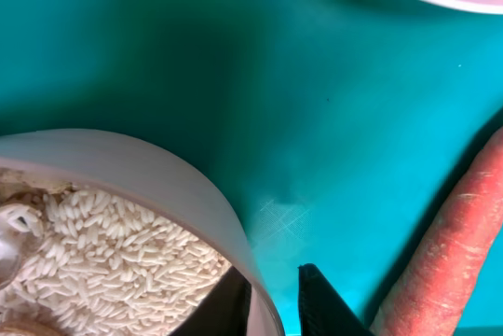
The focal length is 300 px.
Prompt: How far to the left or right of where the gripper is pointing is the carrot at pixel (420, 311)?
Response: right: 0.057 metres

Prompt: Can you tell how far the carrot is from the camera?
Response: 0.117 metres

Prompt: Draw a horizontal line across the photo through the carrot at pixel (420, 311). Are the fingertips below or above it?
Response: above

